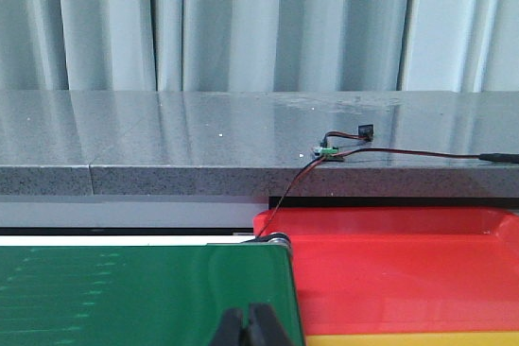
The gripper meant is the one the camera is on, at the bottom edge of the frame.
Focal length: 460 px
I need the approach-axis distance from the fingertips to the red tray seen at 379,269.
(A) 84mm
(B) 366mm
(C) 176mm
(B)
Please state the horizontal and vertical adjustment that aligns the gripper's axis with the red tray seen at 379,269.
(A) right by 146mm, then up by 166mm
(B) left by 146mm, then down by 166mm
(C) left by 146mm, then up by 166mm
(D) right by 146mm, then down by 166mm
(D)
